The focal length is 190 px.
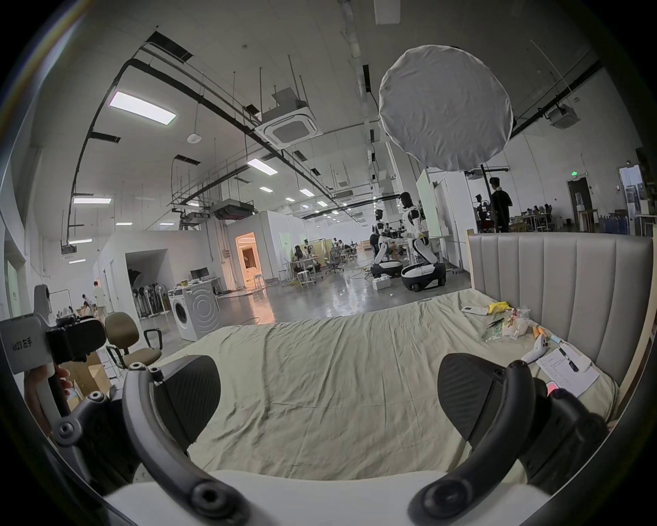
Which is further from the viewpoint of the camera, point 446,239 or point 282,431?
point 446,239

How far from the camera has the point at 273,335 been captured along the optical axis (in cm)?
110.8

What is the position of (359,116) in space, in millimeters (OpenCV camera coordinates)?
(882, -4237, 4554)

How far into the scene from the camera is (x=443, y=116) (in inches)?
31.02

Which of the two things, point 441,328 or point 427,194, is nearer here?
point 441,328

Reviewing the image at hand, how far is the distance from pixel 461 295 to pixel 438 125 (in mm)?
1043

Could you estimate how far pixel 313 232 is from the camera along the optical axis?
7.483 m

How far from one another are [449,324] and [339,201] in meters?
7.063

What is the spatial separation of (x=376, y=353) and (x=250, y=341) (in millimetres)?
757

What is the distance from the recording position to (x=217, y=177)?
5737 mm

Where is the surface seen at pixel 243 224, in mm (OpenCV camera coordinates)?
(-3364, -1526, 7143)

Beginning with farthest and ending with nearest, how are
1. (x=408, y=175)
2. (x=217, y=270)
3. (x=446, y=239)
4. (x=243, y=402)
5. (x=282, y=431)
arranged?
(x=217, y=270), (x=408, y=175), (x=446, y=239), (x=243, y=402), (x=282, y=431)

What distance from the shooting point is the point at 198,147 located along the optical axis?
13.825ft

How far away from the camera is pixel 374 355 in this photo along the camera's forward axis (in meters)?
0.698

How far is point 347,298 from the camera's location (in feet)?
11.842

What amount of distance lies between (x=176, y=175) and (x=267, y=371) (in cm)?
749.8

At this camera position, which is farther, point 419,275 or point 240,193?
point 240,193

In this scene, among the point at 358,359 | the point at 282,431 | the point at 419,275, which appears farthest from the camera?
the point at 419,275

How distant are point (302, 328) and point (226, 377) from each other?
1.811 feet

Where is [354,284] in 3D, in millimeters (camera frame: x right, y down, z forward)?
(611, 501, 4580)

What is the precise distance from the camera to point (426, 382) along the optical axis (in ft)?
1.541

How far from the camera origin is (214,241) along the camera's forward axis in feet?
22.335

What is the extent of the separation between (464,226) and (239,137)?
592.0 centimetres
